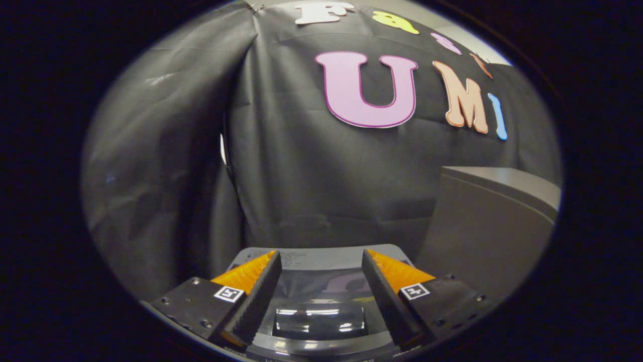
Point column 265, row 293 sits 3.4 inches from the camera.
In the real scene, point column 265, row 293 and point column 368, row 265 are separated by 3.5 inches, point to point.
The estimated depth of point column 187, row 181 from the camera is 9.0 inches.
The distance from the camera to point column 387, row 210 comes out to 14.8 inches.
